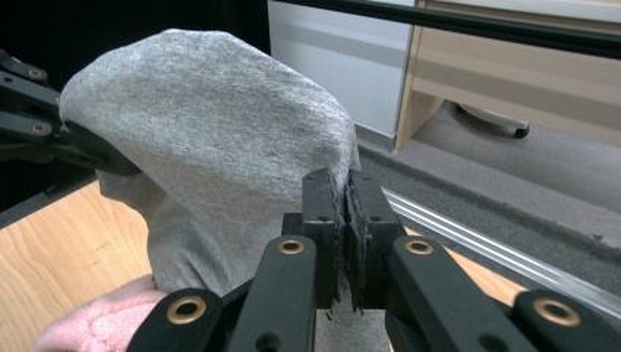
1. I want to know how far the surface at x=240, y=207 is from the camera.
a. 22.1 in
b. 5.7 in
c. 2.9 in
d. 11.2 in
b
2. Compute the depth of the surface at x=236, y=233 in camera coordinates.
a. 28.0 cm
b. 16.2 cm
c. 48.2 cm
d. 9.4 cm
b
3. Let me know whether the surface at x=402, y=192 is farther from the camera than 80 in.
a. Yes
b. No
b
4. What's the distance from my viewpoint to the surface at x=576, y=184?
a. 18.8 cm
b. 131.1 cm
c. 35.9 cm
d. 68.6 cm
b
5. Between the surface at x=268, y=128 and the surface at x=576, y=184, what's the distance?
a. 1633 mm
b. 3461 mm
a
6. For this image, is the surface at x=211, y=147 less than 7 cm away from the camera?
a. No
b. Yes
a
